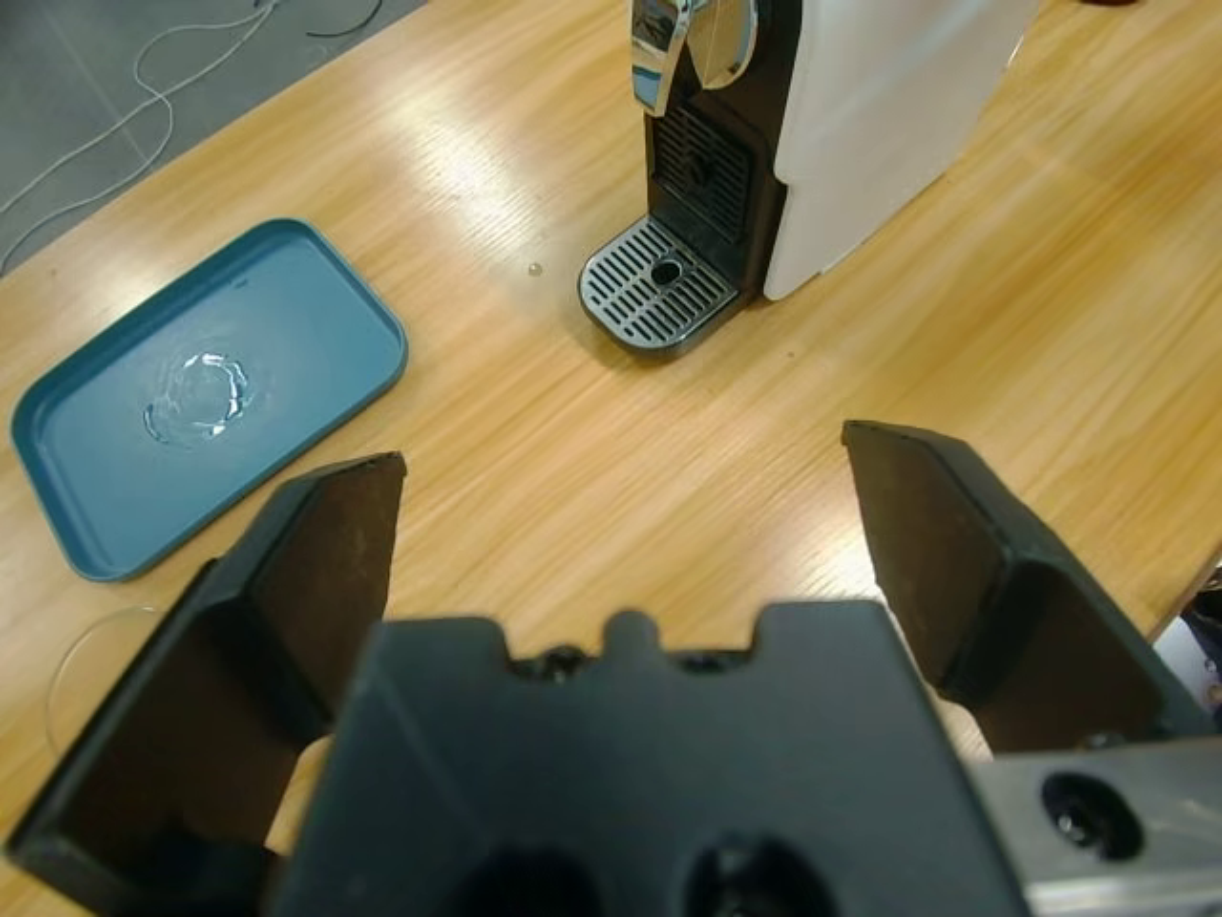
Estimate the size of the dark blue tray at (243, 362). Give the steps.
Physical size: about 24.0 cm
Opposite edges: (44, 509), (355, 277)
Apparent size = sqrt((355 - 44)^2 + (509 - 277)^2) = 388 px
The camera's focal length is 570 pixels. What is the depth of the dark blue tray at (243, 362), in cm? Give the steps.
Depth = focal length * physical size / apparent size = 570 * 24.0 / 388 = 35.3 cm
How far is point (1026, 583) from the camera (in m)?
0.073
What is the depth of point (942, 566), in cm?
8.6
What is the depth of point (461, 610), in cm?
31.7
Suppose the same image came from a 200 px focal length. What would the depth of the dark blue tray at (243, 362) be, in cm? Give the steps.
Depth = focal length * physical size / apparent size = 200 * 24.0 / 388 = 12.4 cm
